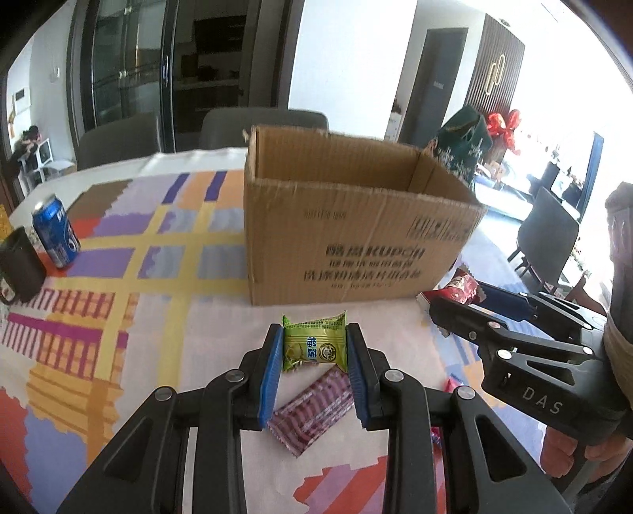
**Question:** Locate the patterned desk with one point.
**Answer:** (119, 277)

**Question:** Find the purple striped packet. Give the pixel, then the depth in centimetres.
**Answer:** (313, 411), 19 cm

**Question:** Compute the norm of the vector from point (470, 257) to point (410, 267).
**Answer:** About 24 cm.

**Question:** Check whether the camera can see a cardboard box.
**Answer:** Yes.

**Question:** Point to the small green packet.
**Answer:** (315, 346)

